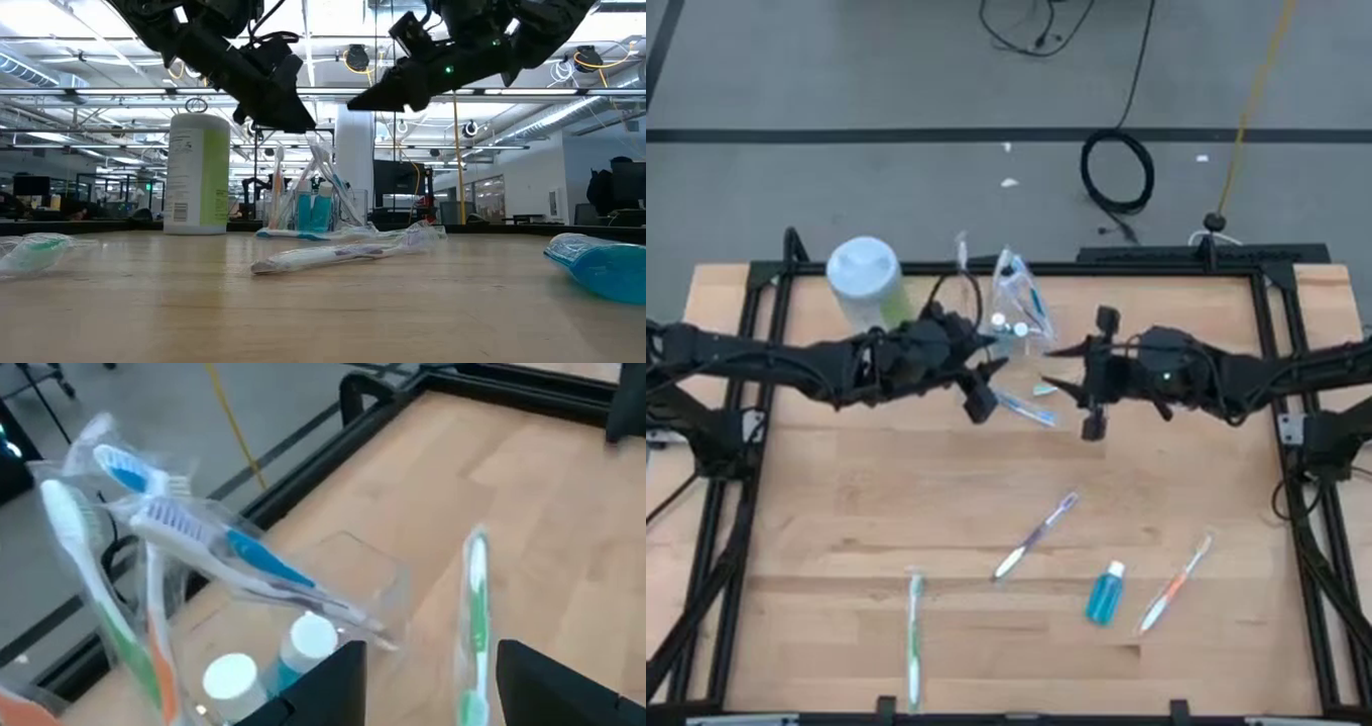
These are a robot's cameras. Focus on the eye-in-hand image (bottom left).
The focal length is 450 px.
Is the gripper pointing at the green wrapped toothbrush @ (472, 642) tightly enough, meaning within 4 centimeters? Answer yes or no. No
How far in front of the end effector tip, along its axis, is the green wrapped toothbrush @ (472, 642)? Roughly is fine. 17 centimeters
